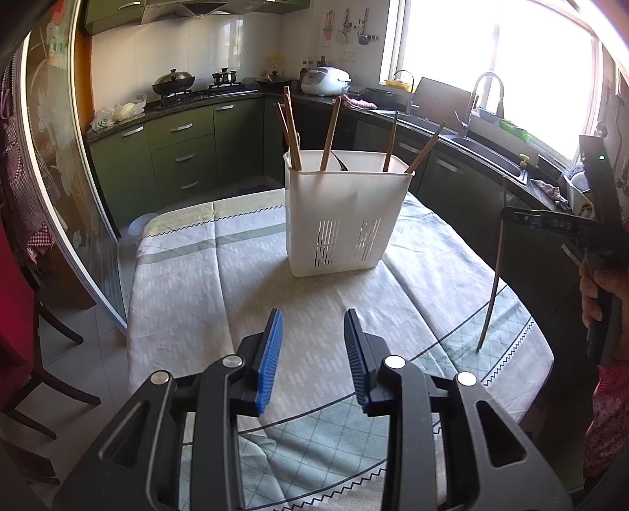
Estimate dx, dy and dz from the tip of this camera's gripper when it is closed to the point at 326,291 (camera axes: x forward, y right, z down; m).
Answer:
(0.191, 0.019, 0.010)

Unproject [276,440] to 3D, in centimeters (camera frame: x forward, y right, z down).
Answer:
(18.2, -3.5, 17.5)

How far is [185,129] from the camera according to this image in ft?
4.144

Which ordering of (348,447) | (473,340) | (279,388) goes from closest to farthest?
(348,447) → (279,388) → (473,340)

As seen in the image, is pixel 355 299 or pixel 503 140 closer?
pixel 355 299

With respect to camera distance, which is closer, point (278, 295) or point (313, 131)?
point (278, 295)

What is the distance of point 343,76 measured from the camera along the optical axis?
1.288m

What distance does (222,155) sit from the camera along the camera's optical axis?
5.201 ft

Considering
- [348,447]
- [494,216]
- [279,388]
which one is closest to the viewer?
[348,447]

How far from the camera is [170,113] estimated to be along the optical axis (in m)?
1.123

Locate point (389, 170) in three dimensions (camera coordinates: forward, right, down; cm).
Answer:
(29.3, 10.1, -11.4)

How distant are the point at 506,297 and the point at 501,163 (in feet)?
3.150

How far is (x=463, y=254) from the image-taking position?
1.314 ft

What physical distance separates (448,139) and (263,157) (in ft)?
4.731

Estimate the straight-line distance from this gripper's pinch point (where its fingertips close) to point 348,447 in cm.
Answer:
16.2

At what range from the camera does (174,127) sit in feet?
3.959

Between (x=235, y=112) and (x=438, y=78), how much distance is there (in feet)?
4.607

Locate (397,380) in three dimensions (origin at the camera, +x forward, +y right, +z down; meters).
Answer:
(0.069, 0.028, 0.040)

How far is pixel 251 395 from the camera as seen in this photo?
6.7 cm

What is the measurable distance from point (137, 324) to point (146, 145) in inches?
57.19

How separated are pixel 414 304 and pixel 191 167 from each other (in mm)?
1687

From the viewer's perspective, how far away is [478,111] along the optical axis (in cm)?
93.7

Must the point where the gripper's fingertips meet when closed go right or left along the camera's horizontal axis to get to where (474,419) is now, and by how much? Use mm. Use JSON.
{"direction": "right", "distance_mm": 47}

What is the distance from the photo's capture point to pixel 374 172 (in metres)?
0.235

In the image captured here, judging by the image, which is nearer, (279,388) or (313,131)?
(279,388)

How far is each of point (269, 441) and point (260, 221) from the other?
0.341 meters

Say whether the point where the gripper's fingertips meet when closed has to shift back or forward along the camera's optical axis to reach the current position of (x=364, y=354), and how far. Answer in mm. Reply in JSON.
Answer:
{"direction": "back", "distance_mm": 48}
